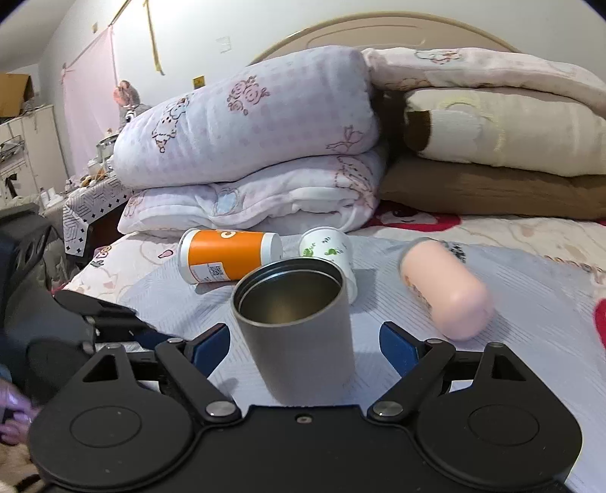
- distance camera to pixel (296, 336): 0.147 m.
- distance from pixel (91, 220) to pixel (395, 152): 1.159 m.
- sensor-to-pixel (83, 287) distance: 0.492 m.
- viewer distance to pixel (340, 100): 0.396 m.
- nearer the camera, pixel (395, 152) or pixel (241, 240): Pixel (241, 240).
- pixel (91, 220)/pixel (312, 263) farther from lens: Pixel (91, 220).
